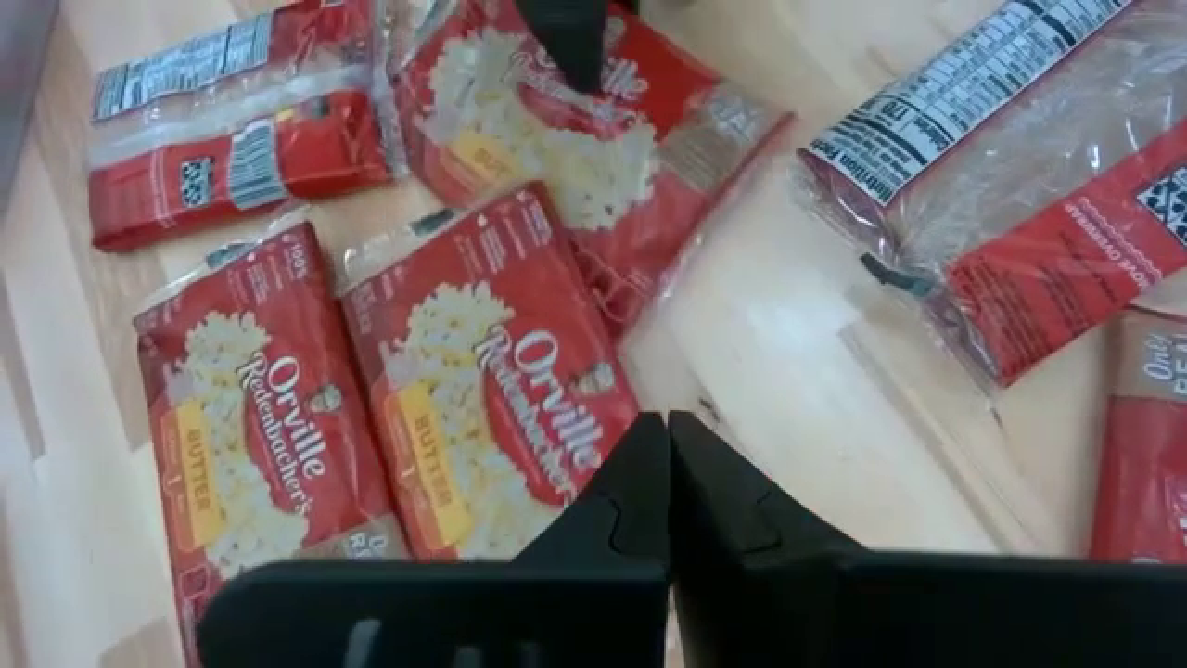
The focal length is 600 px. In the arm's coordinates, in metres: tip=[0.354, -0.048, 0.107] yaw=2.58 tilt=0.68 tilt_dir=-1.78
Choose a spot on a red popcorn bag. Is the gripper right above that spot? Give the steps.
Red popcorn bag: pixel (236, 123)
Going straight down, the gripper lands at: (712, 470)
Error right in the picture ≈ -0.212 m
Error up in the picture ≈ 0.158 m
Picture right, in the arm's axes = (cos(yaw), sin(yaw)) = (cos(2.58), sin(2.58)) = (-0.846, 0.533)
Picture up, in the arm's axes = (-sin(yaw), cos(yaw)) = (-0.533, -0.846)
Move = error right × picture right + error up × picture up = -0.212 × (-0.846, 0.533) + 0.158 × (-0.533, -0.846) = (0.095, -0.247) m
New position = tip + move = (0.354, -0.048) + (0.095, -0.247) = (0.449, -0.295) m
Distance to move = √(0.095² + (-0.247)²) = 0.265 m
Lined up (within 0.02 m)? 0.265 ≥ 0.02, so no
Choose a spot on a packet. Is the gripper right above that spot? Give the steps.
Packet: pixel (273, 485)
Going straight down, the gripper lands at: (712, 470)
Error right in the picture ≈ -0.163 m
Error up in the picture ≈ -0.006 m
Picture right, in the arm's axes = (cos(yaw), sin(yaw)) = (cos(2.58), sin(2.58)) = (-0.846, 0.533)
Picture up, in the arm's axes = (-sin(yaw), cos(yaw)) = (-0.533, -0.846)
Move = error right × picture right + error up × picture up = -0.163 × (-0.846, 0.533) + (-0.006) × (-0.533, -0.846) = (0.141, -0.082) m
New position = tip + move = (0.354, -0.048) + (0.141, -0.082) = (0.495, -0.130) m
Distance to move = √(0.141² + (-0.082)²) = 0.163 m
Lined up (within 0.02 m)? 0.163 ≥ 0.02, so no
